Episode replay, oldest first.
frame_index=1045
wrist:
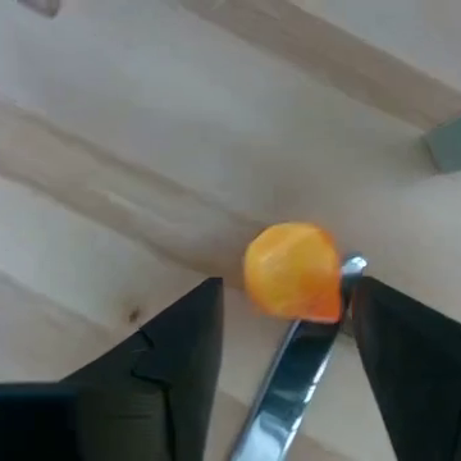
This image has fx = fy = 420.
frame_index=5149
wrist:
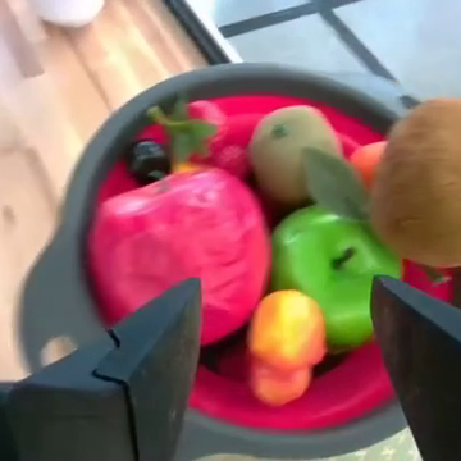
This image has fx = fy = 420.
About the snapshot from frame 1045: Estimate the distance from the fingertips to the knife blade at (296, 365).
4.2 cm
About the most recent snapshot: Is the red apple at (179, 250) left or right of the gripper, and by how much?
left by 3.9 cm
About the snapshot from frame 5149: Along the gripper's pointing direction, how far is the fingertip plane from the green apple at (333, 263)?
8.6 cm
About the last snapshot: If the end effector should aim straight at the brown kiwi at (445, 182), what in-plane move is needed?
right by 6.4 cm, then up by 1.5 cm
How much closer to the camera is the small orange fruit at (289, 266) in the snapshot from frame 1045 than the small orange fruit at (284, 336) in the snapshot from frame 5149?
5.0 cm
